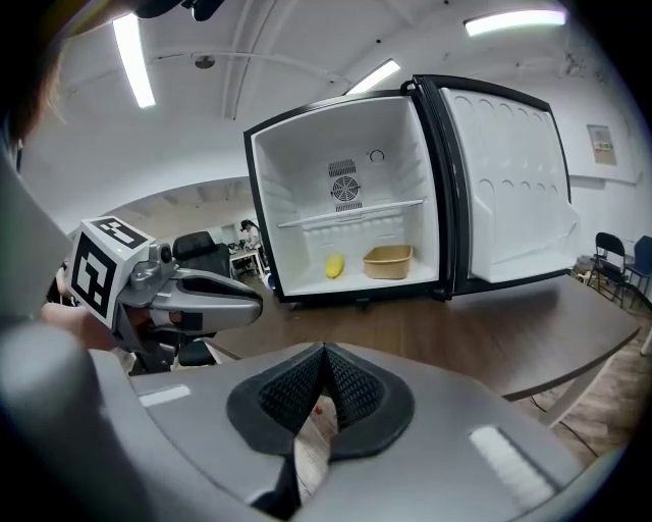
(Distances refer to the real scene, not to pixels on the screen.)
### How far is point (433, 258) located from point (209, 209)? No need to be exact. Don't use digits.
Four hundred eighty-six centimetres.

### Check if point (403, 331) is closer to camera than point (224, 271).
Yes.

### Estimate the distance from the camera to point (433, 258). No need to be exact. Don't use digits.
Thirty-one centimetres.

